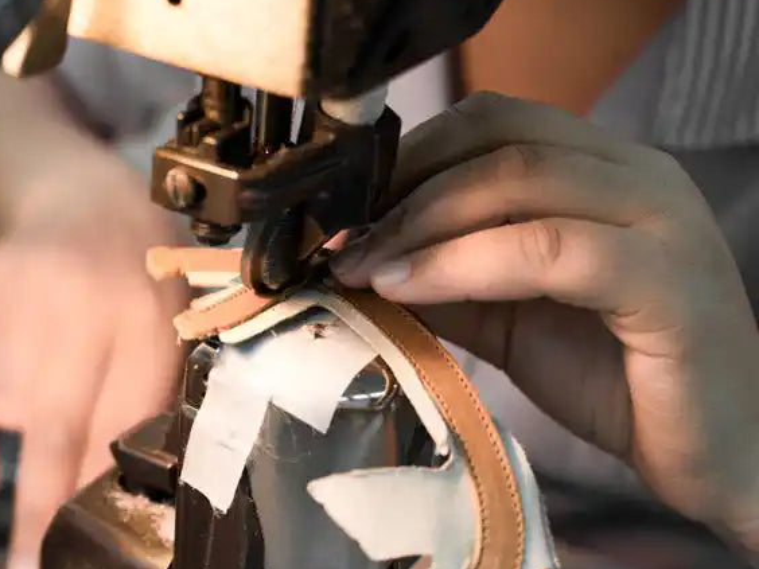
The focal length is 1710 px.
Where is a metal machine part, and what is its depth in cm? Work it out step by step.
Position in the image: (275, 174)
Opposite edges: (154, 182), (390, 166)
Apparent size = sqrt((390 - 154)^2 + (182 - 166)^2) = 237 px
Physical size ≈ 5.5 cm
Distance from the camera = focal length * physical size / apparent size = 1710 * 5.5 / 237 = 39.7 cm
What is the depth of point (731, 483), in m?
0.48
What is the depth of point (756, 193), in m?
0.55
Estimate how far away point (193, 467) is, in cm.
42.7
